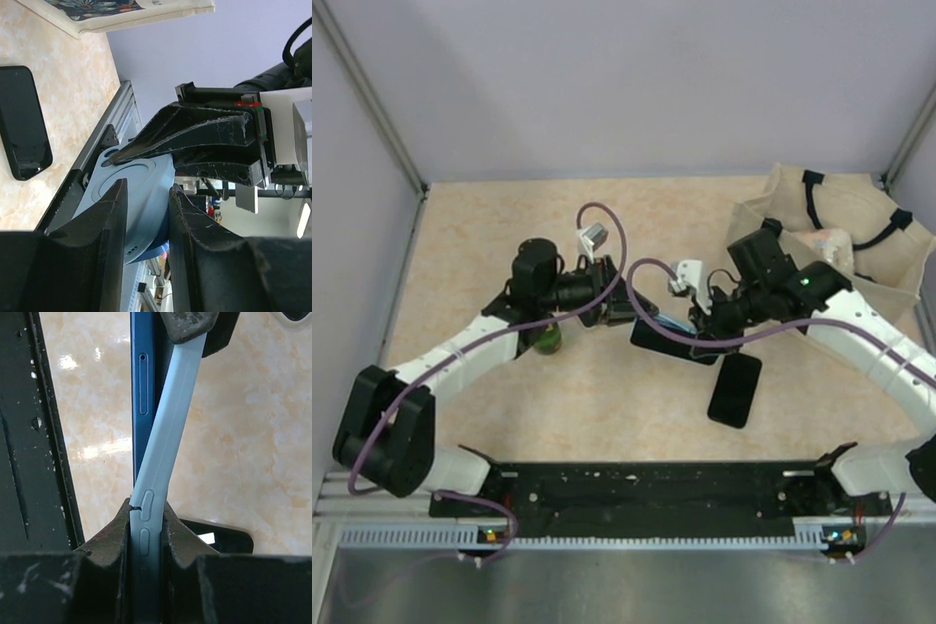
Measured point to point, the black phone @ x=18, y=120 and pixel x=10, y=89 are 1.6in apart.
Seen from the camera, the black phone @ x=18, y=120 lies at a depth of 13.0in.
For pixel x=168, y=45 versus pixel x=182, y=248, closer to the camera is pixel x=182, y=248.
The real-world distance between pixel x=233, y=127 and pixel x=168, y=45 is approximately 22.8in.
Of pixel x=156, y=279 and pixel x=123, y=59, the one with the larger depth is pixel x=156, y=279.
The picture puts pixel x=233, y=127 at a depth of 7.0in.
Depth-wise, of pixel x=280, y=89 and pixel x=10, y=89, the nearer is pixel x=280, y=89.
